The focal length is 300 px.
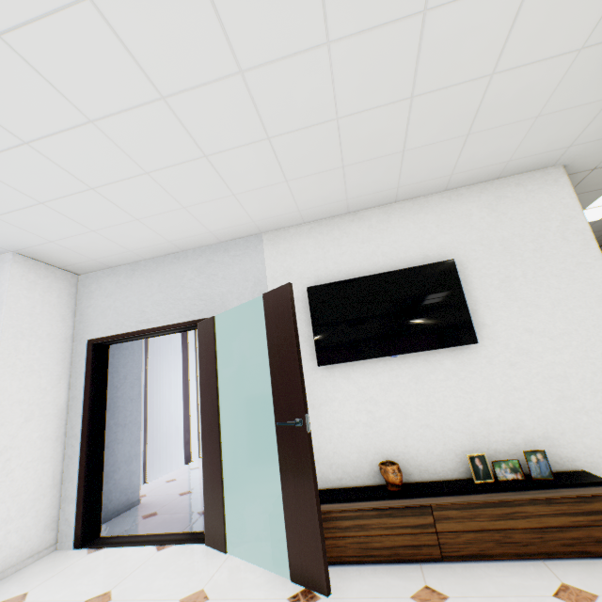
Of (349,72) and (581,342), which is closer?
(349,72)

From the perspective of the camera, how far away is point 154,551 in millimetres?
2740

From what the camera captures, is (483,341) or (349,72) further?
(483,341)

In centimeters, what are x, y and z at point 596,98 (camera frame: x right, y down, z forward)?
(217, -149, 221)

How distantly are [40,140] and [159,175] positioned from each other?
71cm

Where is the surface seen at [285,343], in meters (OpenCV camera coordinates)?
(-0.12, 0.33, 2.36)

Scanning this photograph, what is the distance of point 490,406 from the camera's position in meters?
2.57

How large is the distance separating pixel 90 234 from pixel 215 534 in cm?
308

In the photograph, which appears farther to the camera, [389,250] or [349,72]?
[389,250]

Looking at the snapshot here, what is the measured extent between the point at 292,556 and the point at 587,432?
246cm

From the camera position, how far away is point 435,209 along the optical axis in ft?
10.2

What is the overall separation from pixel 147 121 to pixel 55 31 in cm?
55

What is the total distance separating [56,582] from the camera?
2.44 meters

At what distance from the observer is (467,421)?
8.46ft

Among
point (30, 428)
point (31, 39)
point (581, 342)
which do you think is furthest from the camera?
point (30, 428)

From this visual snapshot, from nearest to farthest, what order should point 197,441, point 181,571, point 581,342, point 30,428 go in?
point 181,571, point 581,342, point 30,428, point 197,441

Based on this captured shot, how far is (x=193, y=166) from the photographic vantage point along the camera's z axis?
2.35 meters

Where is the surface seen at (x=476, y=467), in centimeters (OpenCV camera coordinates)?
(140, 133, 240)

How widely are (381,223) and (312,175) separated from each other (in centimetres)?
98

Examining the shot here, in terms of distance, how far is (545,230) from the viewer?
2822 mm

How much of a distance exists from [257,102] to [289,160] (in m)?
0.56

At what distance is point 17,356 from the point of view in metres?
3.04

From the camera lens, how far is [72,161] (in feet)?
7.06
